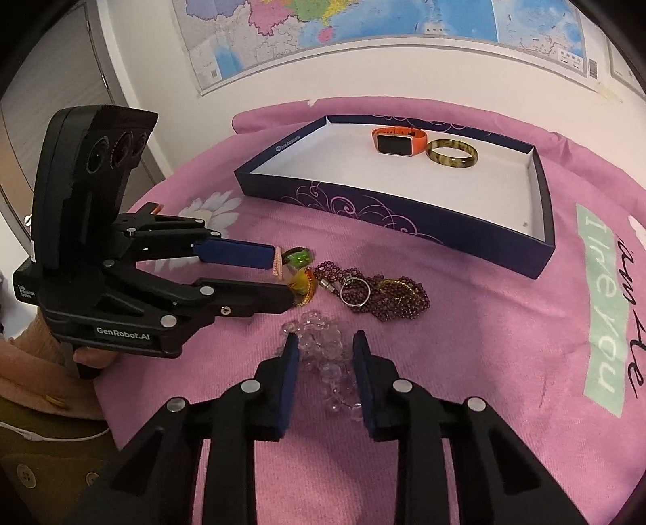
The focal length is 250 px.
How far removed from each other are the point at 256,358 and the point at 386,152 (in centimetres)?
24.8

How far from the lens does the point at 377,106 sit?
320mm

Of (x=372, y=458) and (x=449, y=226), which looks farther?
(x=449, y=226)

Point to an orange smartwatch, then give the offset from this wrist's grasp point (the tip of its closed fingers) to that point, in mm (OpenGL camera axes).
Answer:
[398,141], offset (80, 187, -103)

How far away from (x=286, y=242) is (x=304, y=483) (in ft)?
0.542

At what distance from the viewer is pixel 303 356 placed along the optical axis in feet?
0.419

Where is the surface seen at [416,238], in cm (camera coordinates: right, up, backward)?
(6.5, 2.9, -16.6)

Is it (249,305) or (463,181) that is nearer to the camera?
(249,305)

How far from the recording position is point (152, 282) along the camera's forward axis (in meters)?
0.094

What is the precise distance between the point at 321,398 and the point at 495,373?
91 mm

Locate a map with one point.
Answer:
[363,32]

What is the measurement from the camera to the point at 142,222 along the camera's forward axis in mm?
134

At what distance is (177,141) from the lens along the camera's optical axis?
850 millimetres

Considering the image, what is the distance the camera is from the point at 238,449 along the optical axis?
1.94 inches

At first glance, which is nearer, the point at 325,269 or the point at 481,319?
the point at 481,319

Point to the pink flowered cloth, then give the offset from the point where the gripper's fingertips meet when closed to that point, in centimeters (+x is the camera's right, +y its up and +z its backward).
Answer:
[484, 363], offset (8.1, -0.7, 2.7)

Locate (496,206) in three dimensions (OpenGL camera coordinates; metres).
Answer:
(0.146, 0.062, -0.168)

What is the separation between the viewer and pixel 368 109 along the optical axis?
332 mm

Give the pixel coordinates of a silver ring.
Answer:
(355, 292)

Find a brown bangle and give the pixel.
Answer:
(451, 153)

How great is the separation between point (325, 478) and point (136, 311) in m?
0.110

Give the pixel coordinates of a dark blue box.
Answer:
(403, 220)

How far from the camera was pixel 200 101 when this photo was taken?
0.569 metres
